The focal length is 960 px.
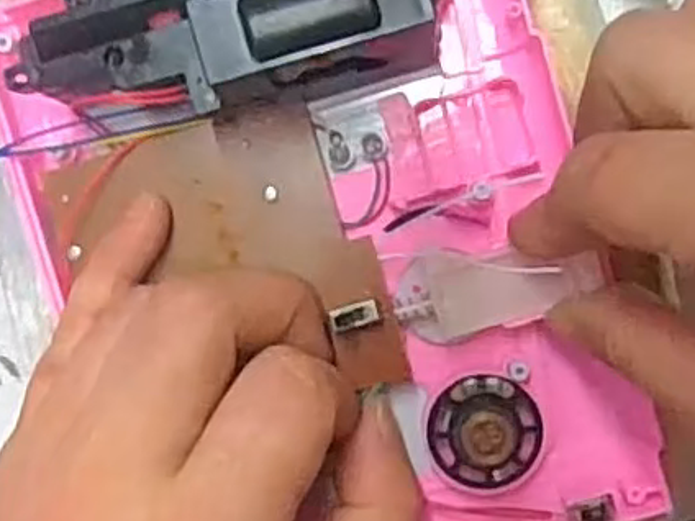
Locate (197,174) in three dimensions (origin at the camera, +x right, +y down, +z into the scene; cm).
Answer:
(-3.7, -2.1, 23.8)

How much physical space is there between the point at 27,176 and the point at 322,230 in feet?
0.241

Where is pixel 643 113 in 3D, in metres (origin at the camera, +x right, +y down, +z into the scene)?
(0.057, -0.028, 0.184)

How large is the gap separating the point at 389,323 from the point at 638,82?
85 mm

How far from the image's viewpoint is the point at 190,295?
0.641 feet

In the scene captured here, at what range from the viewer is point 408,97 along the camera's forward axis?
240mm

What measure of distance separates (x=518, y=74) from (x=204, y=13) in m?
0.080

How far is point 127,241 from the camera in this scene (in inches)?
8.96

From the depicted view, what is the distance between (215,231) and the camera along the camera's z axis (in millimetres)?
238

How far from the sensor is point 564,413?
0.243 m

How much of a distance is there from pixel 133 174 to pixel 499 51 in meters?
0.095

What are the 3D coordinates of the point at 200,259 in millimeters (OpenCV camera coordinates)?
(-36, 0, 240)

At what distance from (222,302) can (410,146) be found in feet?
0.233

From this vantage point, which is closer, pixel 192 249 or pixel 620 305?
pixel 620 305

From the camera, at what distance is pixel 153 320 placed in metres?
0.192

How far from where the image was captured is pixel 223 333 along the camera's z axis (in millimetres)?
196

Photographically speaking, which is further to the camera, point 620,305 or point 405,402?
point 405,402

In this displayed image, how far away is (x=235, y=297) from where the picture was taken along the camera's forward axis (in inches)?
7.86

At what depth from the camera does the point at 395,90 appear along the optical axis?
0.238m

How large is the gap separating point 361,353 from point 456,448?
0.034 m

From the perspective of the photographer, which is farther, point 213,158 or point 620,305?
point 213,158
